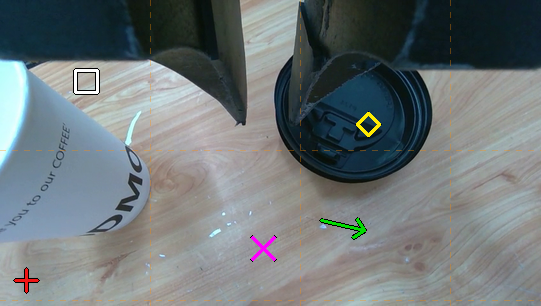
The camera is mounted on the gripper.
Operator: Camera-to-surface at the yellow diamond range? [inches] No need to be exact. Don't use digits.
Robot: seven inches
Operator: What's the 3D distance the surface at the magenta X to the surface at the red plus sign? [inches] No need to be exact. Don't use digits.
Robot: seven inches
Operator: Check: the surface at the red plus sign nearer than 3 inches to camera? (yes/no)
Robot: no
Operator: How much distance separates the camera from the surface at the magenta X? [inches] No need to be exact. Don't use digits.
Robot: seven inches
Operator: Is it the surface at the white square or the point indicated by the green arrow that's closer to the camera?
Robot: the point indicated by the green arrow
